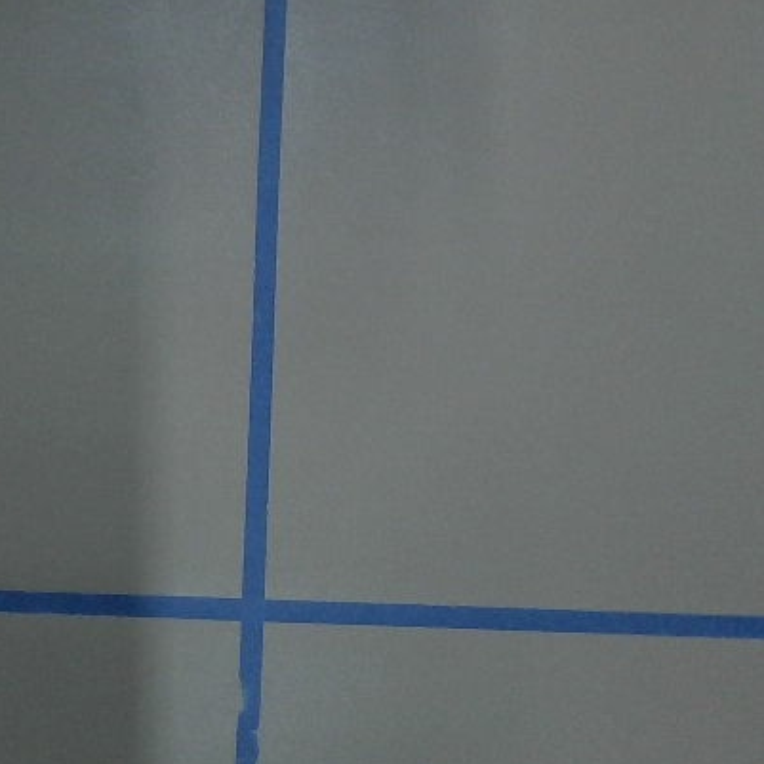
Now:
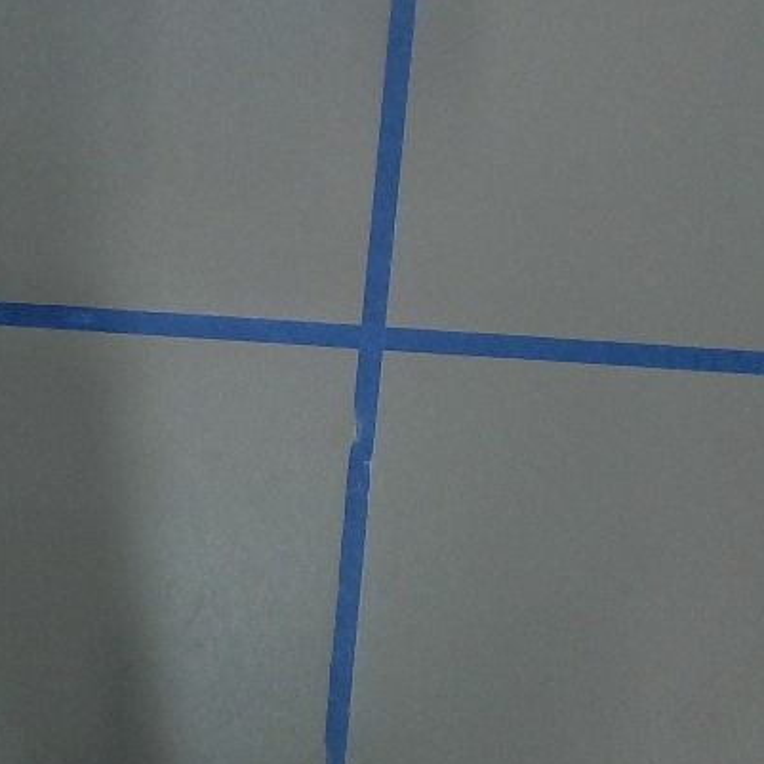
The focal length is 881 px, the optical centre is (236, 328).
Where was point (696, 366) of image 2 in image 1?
[564, 627]
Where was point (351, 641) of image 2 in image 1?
out of view
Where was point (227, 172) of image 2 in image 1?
[117, 460]
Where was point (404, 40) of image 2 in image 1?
[269, 340]
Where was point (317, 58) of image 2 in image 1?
[193, 358]
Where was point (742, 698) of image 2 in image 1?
out of view
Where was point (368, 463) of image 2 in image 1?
[259, 730]
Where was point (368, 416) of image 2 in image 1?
[256, 683]
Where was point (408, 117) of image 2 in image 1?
[277, 406]
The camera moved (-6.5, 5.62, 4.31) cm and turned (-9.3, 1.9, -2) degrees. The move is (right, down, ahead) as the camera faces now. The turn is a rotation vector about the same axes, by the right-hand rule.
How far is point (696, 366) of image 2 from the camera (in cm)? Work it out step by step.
Match in image 1: (564, 627)
Lens distortion: small
Corrected for the turn = (564, 627) rotated by (9.3, -1.9, 2) degrees = (511, 482)
Parallax in x = 511 - 696 = -185 px
Pixels from centre = 511 - 236 = 275 px
Depth = (focal length × move right - pixels from centre × move ahead) / parallax = (881 × (-6.5) - 275 × 4.31) / (-185) = (-5726.5 - 1185.25) / (-185) = -6911.75 / (-185) = 37.4 cm
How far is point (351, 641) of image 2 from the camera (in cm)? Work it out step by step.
Match in image 1: out of view, so can't triangulate
Depth by eye ≈ 38.3 cm
